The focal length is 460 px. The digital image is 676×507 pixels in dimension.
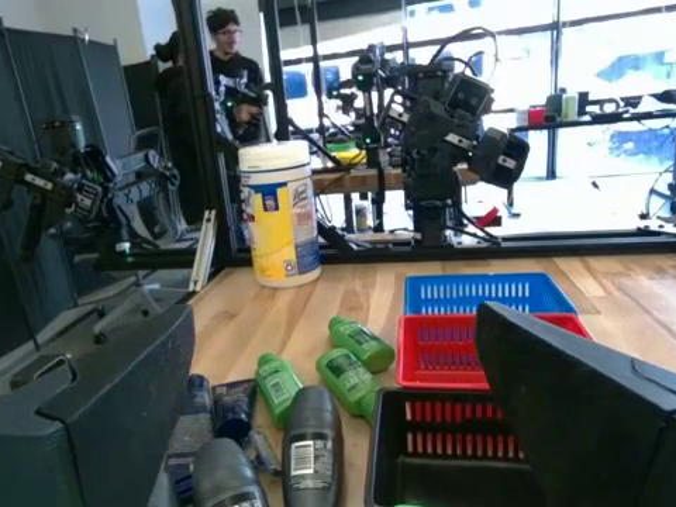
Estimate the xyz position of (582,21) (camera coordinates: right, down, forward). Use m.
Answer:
(1.892, -1.802, 3.685)

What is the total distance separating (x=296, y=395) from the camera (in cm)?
38.3

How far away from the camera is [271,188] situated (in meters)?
0.685

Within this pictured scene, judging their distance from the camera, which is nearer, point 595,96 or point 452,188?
point 452,188

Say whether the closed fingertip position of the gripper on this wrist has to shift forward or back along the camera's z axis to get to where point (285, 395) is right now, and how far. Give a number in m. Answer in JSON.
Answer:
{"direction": "forward", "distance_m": 0.300}

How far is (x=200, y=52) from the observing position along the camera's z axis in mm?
737

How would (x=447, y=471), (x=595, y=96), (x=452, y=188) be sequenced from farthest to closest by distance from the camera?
1. (x=595, y=96)
2. (x=452, y=188)
3. (x=447, y=471)

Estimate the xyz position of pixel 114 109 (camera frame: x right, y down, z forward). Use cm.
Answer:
(-171.0, -110.6, 337.1)

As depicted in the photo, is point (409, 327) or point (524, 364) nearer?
point (524, 364)

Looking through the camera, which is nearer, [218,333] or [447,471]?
[447,471]

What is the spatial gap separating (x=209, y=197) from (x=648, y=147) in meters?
4.067

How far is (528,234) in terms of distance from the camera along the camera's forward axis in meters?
0.816

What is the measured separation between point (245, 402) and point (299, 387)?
0.163ft

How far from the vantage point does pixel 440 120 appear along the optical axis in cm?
59.9

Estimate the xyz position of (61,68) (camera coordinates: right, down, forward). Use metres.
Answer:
(-1.828, -1.225, 2.873)

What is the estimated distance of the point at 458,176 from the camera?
2.446 feet

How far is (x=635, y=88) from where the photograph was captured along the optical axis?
3746mm

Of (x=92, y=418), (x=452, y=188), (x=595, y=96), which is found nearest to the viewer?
(x=92, y=418)

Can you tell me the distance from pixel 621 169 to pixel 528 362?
14.722ft

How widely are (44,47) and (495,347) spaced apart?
350.4 centimetres

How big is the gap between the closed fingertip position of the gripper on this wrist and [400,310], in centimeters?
52.1

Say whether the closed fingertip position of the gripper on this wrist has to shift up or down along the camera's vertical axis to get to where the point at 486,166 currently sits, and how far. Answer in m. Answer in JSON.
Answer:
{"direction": "up", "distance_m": 0.129}

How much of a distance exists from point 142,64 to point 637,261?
356.9 cm

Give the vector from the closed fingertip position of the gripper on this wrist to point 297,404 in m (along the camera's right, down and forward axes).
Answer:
(-0.035, 0.102, 0.254)

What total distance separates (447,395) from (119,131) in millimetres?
3697

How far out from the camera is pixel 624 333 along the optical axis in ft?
1.699

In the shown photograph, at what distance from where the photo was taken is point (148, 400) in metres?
0.078
